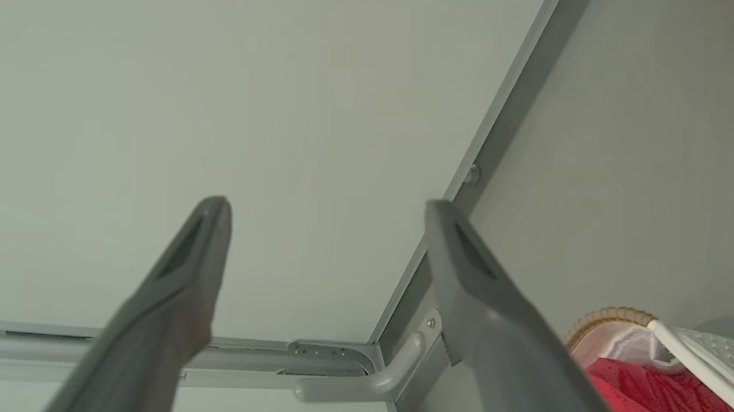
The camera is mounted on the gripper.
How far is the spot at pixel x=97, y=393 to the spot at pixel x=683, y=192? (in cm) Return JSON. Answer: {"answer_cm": 59.0}
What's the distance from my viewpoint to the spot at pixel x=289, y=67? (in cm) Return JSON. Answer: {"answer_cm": 61.2}
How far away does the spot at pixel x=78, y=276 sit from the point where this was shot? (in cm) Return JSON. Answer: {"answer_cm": 73.4}
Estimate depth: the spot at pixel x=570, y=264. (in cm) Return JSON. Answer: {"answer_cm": 66.0}
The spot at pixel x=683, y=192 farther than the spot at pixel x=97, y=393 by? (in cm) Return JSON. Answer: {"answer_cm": 46.8}
